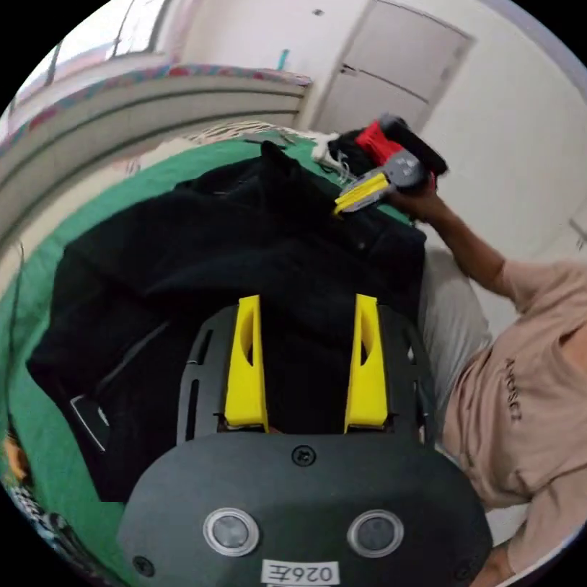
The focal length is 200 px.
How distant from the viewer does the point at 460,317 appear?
31.7cm

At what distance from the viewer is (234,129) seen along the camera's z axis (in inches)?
30.02

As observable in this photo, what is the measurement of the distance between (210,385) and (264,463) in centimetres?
4.0

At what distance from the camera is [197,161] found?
1.606 feet

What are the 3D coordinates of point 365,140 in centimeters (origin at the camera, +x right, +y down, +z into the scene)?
(23.0, -51.2, 54.0)

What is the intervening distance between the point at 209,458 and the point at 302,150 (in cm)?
93.3

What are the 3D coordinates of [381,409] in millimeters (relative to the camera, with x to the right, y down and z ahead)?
(31, 41, 61)

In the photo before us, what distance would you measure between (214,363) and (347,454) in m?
0.06

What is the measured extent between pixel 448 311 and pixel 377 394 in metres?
0.38

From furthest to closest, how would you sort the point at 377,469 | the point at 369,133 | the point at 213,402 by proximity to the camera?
the point at 369,133 > the point at 213,402 > the point at 377,469

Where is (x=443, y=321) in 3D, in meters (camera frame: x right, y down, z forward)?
(0.296, 0.053, 0.330)

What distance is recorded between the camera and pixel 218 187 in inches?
16.30

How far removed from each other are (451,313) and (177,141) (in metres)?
1.02

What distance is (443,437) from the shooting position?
25.1 centimetres

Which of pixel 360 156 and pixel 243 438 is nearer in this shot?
pixel 243 438

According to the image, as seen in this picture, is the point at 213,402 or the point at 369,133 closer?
the point at 213,402

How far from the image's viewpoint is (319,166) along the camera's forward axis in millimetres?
658

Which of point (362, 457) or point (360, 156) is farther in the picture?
point (360, 156)

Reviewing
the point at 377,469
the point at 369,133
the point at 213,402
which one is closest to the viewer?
the point at 377,469

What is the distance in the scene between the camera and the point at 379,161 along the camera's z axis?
557mm

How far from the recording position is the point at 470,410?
0.23m

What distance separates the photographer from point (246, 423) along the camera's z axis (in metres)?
0.06

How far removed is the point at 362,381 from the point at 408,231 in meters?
0.42
